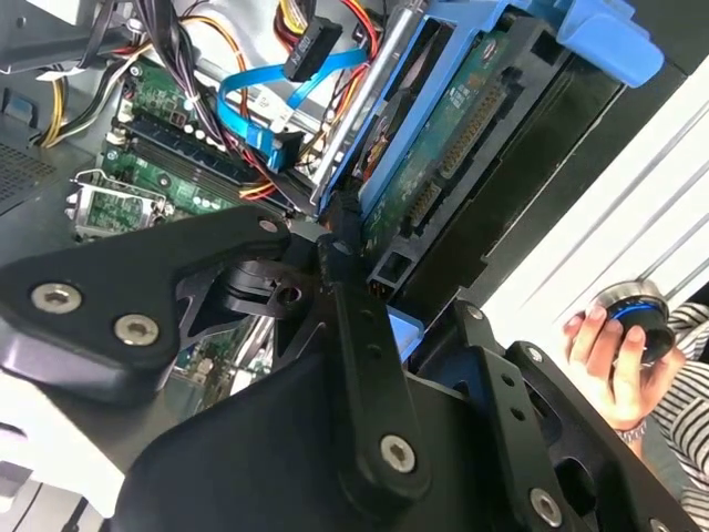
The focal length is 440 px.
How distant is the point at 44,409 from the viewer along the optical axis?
2.38 inches

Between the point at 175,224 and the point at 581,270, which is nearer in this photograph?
the point at 175,224

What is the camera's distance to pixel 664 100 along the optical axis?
16.9 centimetres

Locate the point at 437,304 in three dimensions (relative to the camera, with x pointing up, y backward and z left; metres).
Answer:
(-0.012, -0.130, -0.025)

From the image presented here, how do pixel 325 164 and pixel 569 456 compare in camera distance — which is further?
pixel 325 164

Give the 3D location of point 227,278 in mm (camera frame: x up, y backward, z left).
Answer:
(-3, -101, 29)

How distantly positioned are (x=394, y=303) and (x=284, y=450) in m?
0.074

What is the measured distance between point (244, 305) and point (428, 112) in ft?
0.255

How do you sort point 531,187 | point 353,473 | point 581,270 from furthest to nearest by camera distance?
1. point 581,270
2. point 531,187
3. point 353,473

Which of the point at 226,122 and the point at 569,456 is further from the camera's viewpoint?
the point at 226,122

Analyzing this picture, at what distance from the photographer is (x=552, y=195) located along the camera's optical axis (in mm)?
191

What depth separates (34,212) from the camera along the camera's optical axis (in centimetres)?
30.4

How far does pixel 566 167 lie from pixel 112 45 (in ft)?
0.892

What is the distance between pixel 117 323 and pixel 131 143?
0.317 meters

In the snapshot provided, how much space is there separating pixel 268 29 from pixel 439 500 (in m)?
0.331

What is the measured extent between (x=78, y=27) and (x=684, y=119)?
423 mm

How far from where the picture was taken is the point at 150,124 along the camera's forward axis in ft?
1.061

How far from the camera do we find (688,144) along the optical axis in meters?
0.352

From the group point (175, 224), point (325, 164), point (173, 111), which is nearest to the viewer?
point (175, 224)

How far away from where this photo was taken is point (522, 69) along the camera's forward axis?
0.100m

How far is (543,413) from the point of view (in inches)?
4.17

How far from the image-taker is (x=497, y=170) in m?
0.112

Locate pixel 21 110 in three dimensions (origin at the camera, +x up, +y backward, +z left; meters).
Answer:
(0.121, -0.341, 0.260)
